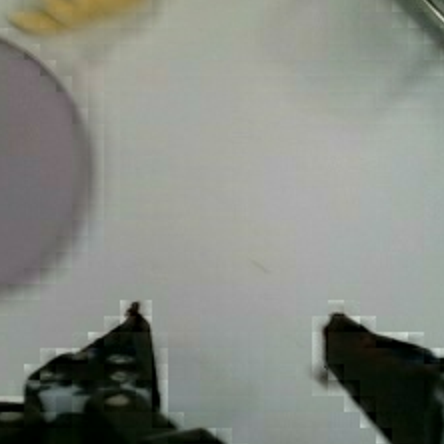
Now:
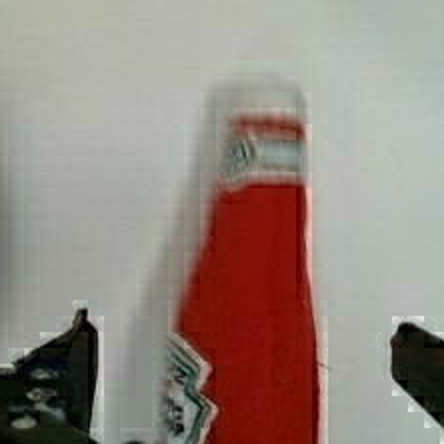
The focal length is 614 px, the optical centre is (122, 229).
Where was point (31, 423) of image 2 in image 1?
on the gripper
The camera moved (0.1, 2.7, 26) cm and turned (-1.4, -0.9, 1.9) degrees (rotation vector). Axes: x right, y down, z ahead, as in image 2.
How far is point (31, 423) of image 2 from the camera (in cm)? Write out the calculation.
Match in image 1: it moves with the camera, so can't triangulate
Depth ~ 10.0 cm
